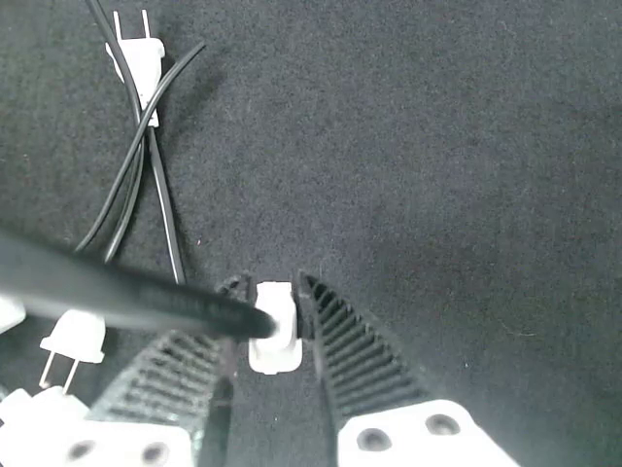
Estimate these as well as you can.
Question: Estimate how far from the lens the cloth at (x=466, y=146) is. Measure in cm. Use a full sentence.
Answer: The estimated depth of the cloth at (x=466, y=146) from the camera is 20.5 cm.

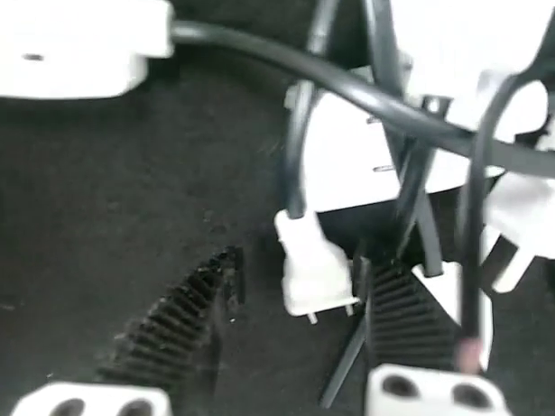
Question: Estimate how far from the lens the point at (x=446, y=359) is. Measure in cm. Use a full sentence.
Answer: The estimated depth of the point at (x=446, y=359) from the camera is 8.4 cm.

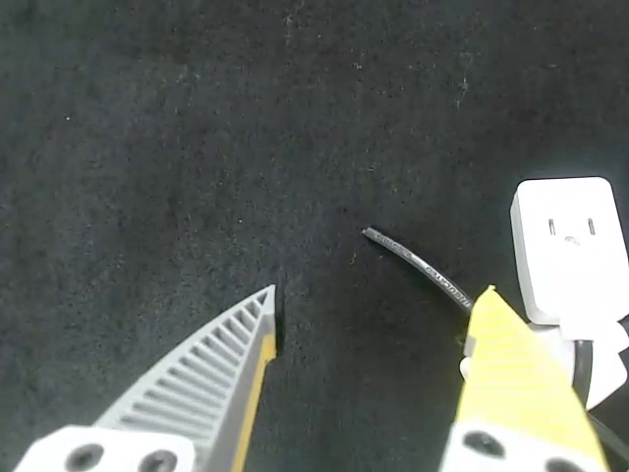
Question: Estimate how far from the lens the white outlet socket at (x=567, y=246) is. Measure in cm. Use a full sentence.
Answer: The estimated depth of the white outlet socket at (x=567, y=246) from the camera is 14.6 cm.

